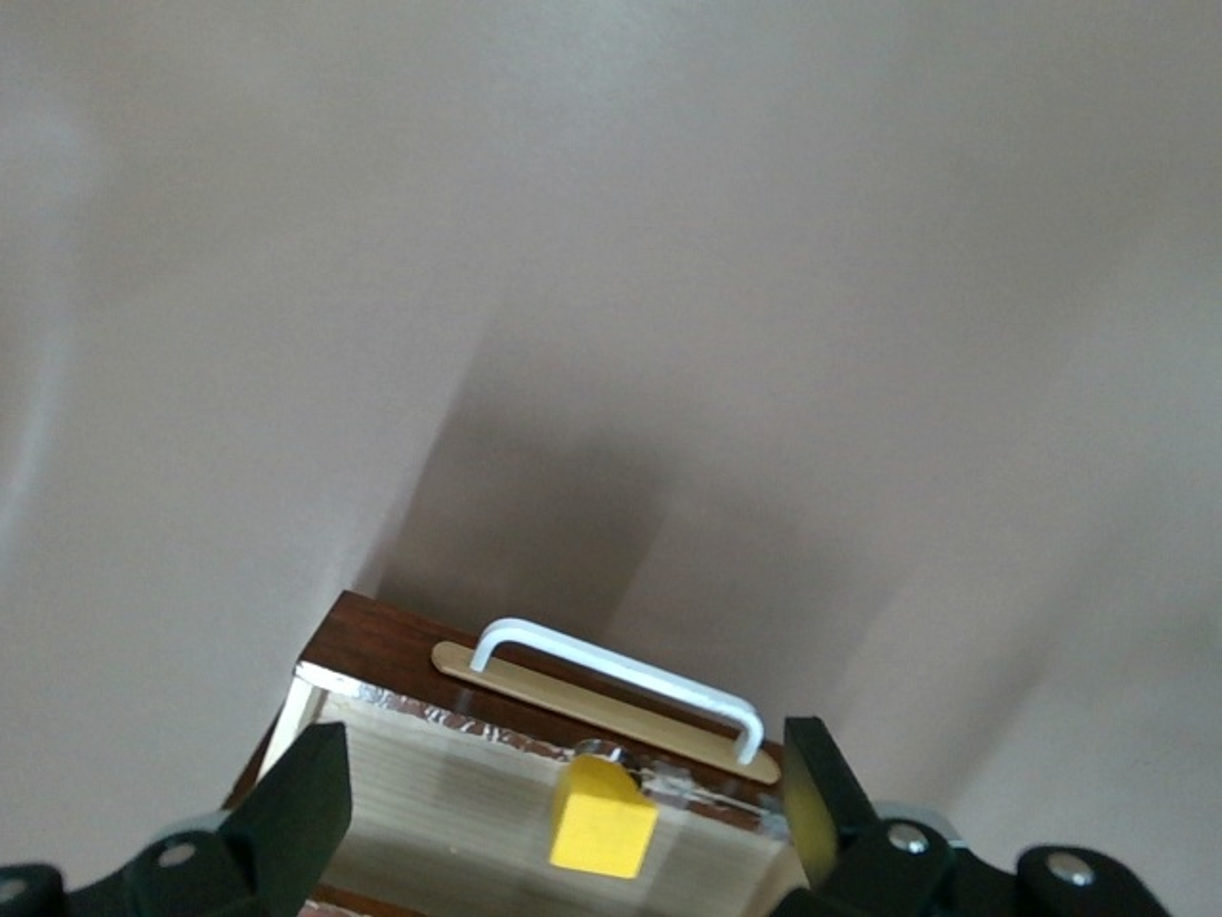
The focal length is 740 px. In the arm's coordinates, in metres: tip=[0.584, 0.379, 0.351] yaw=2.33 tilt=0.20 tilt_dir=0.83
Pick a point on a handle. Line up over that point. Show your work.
Handle: pixel (548, 640)
Spot straight below the gripper: (586, 389)
Offset right in the picture ≈ -0.020 m
Offset up in the picture ≈ -0.098 m
Picture right, in the arm's axes = (cos(yaw), sin(yaw)) = (cos(2.33), sin(2.33)) = (-0.688, 0.725)
Picture up, in the arm's axes = (-sin(yaw), cos(yaw)) = (-0.725, -0.688)
Move = offset right × picture right + offset up × picture up = -0.020 × (-0.688, 0.725) + (-0.098) × (-0.725, -0.688) = (0.085, 0.053) m
Target = tip + move = (0.584, 0.379) + (0.085, 0.053) = (0.669, 0.432) m
Distance to move = √(0.085² + 0.053²) = 0.100 m
Lined up already (within 0.02 m)? 0.100 ≥ 0.02, so no
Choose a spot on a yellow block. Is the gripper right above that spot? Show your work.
Yellow block: pixel (604, 820)
Spot straight below the gripper: (586, 389)
Offset right in the picture ≈ 0.007 m
Offset up in the picture ≈ -0.192 m
Picture right, in the arm's axes = (cos(yaw), sin(yaw)) = (cos(2.33), sin(2.33)) = (-0.688, 0.725)
Picture up, in the arm's axes = (-sin(yaw), cos(yaw)) = (-0.725, -0.688)
Move = offset right × picture right + offset up × picture up = 0.007 × (-0.688, 0.725) + (-0.192) × (-0.725, -0.688) = (0.134, 0.137) m
Target = tip + move = (0.584, 0.379) + (0.134, 0.137) = (0.718, 0.516) m
Distance to move = √(0.134² + 0.137²) = 0.192 m
Lined up (within 0.02 m)? 0.192 ≥ 0.02, so no
